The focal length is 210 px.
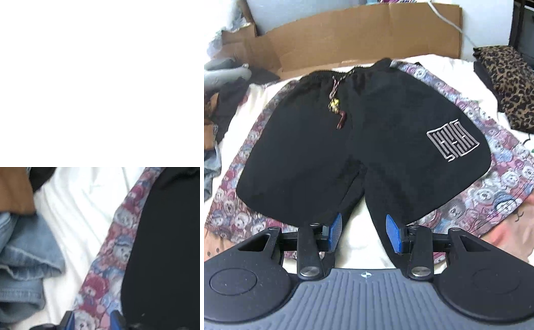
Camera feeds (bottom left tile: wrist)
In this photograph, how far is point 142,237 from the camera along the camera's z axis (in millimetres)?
330

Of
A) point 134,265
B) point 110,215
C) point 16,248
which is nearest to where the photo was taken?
point 16,248

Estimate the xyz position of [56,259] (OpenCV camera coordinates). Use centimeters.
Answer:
(-6.1, 1.5, 28.9)

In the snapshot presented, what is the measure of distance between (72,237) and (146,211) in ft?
0.44

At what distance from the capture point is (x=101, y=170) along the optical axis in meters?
0.40

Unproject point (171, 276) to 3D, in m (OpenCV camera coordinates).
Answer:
(0.107, 0.040, 0.296)

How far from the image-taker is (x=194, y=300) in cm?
27.7

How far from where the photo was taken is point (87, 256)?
1.031ft

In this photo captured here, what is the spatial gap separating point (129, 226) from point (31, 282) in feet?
0.56

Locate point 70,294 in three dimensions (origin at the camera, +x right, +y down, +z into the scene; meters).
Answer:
(-0.041, 0.064, 0.285)

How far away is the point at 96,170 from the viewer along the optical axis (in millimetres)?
392

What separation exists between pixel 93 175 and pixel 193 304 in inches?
11.21

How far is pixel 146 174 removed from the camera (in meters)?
0.37

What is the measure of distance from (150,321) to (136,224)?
0.514 ft

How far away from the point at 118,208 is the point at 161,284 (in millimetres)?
142

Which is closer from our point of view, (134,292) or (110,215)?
(134,292)

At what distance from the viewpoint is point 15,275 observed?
26.4 centimetres

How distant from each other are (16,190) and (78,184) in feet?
0.40

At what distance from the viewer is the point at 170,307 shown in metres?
0.27

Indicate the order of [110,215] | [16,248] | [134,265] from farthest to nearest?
1. [110,215]
2. [134,265]
3. [16,248]

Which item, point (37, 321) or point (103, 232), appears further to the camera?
point (103, 232)

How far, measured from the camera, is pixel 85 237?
12.94 inches

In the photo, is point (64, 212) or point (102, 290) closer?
point (102, 290)
